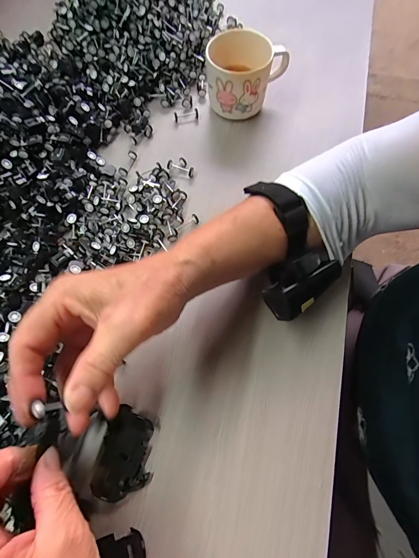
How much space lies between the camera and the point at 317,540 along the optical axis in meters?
0.235

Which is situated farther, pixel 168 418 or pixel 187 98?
pixel 187 98

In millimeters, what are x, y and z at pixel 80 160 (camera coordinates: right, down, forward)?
(-147, -133, 379)

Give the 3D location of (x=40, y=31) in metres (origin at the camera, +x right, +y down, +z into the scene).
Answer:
(-0.234, -0.341, 0.470)

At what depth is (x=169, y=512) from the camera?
244mm

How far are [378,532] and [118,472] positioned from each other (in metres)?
0.300

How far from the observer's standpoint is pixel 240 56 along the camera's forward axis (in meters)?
0.390

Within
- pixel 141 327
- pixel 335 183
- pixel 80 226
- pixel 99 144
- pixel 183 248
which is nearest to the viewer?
pixel 141 327

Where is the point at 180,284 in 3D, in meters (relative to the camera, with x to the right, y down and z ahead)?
(-0.020, 0.004, 0.221)

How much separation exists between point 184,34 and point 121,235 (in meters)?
0.285

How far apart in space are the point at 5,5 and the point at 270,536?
2.450ft

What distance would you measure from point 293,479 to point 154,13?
20.36 inches

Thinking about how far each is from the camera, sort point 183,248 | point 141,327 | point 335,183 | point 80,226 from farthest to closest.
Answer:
point 80,226 → point 335,183 → point 183,248 → point 141,327

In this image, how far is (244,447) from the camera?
0.268 m

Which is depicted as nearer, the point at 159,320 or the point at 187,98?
the point at 159,320

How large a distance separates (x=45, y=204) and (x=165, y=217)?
120 millimetres

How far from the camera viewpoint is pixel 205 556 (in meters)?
0.228

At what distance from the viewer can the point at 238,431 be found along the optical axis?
0.274 meters

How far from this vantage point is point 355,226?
0.293m

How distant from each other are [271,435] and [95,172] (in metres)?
0.322

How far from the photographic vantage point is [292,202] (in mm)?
262

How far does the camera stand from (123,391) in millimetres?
283

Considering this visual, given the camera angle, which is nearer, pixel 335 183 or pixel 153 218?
pixel 335 183
